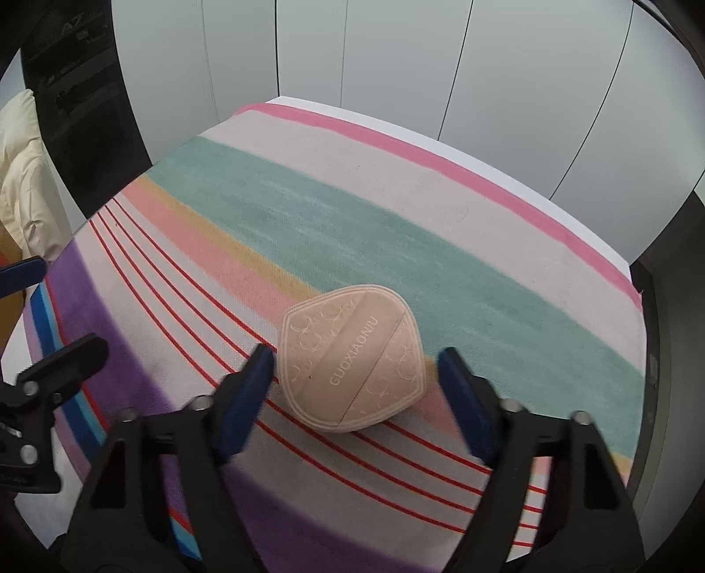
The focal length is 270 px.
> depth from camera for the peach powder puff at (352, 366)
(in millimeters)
Somewhere near 104 mm.
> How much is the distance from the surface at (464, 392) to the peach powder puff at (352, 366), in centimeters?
About 4.4 cm.
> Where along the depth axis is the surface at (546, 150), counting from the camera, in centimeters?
63.9 cm from the camera.
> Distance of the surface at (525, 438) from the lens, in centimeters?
Maybe 5.5 cm.
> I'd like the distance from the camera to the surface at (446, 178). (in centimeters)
The camera is 23.1 cm from the surface at (446, 178).
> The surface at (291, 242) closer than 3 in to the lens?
nope
